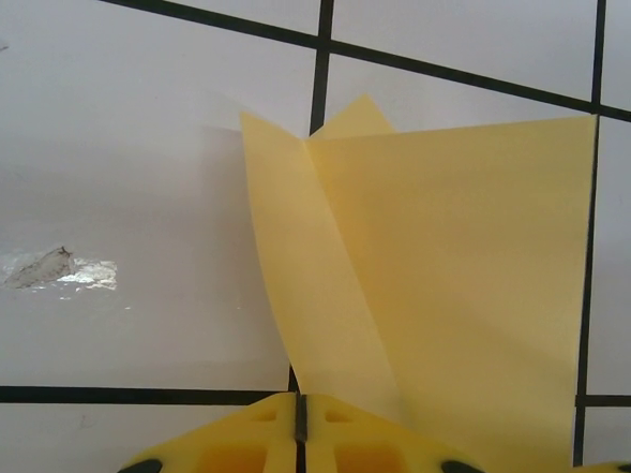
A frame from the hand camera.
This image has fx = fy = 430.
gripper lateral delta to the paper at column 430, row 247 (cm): right by 3.8
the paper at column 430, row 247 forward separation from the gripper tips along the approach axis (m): 0.046
